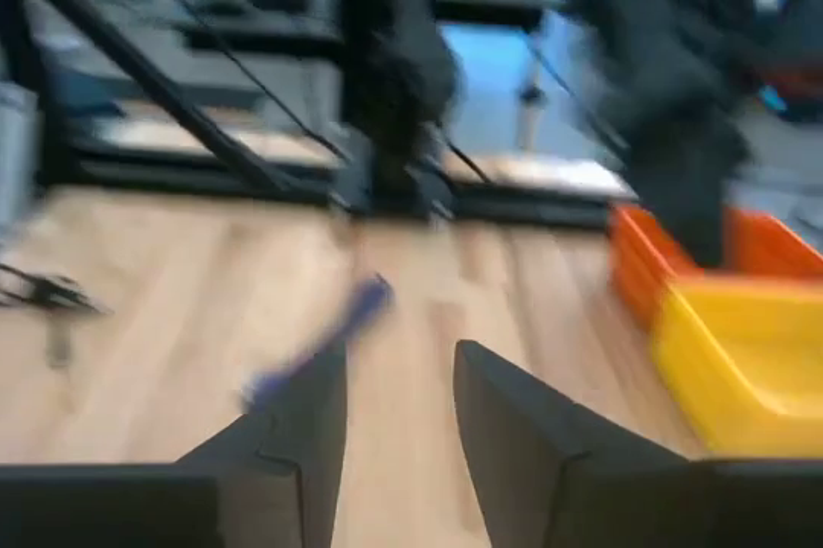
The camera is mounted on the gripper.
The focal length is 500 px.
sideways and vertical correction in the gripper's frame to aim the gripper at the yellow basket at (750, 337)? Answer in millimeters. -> The sideways and vertical offset from the gripper's axis to the yellow basket at (750, 337) is 305 millimeters right and 128 millimeters down.
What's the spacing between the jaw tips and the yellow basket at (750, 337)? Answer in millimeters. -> The separation between the fingertips and the yellow basket at (750, 337) measures 418 millimeters.
